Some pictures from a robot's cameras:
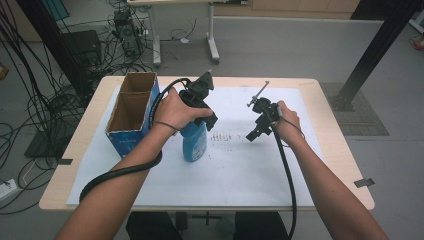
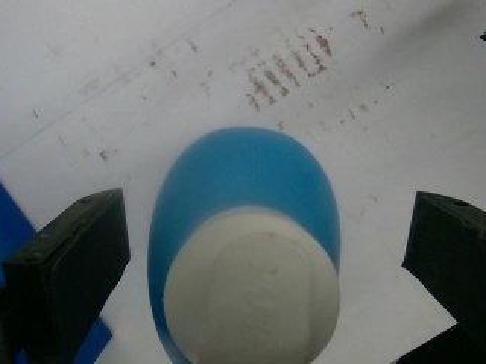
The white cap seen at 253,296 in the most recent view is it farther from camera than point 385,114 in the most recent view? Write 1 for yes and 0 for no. 0
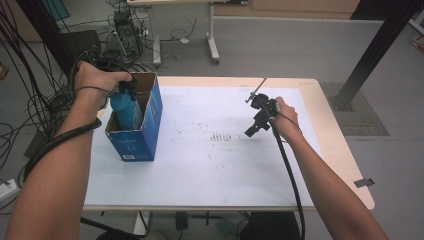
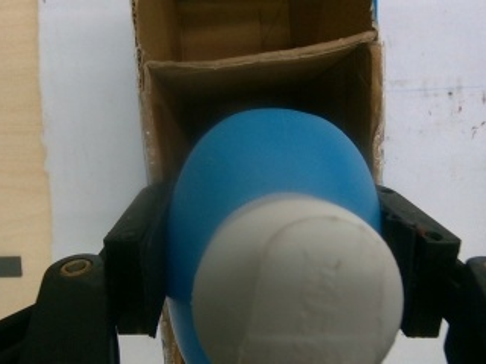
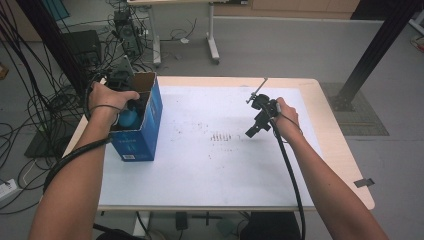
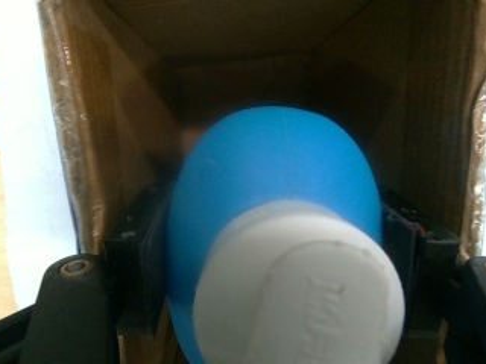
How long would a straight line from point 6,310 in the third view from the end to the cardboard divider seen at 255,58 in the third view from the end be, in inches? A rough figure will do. 14 inches.
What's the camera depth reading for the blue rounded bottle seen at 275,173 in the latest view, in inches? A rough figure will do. 3 inches.
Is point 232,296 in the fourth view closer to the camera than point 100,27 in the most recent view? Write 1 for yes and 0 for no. 1
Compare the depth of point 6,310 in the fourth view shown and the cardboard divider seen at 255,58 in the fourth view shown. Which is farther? Point 6,310 in the fourth view shown.
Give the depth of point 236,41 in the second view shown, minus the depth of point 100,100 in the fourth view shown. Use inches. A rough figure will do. -2 inches.
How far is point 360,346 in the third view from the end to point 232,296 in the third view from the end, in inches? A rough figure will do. 1 inch.
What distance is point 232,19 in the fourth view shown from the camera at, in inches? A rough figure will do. 11 inches.
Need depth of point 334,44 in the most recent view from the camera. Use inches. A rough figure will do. 7 inches.
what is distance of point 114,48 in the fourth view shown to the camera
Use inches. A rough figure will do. 12 inches.
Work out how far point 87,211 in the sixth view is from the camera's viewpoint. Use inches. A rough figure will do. 3 inches.
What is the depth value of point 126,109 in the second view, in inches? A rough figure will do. 9 inches.
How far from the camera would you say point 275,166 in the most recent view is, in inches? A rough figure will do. 3 inches.
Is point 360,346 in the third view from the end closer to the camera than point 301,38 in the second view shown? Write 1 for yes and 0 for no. 1
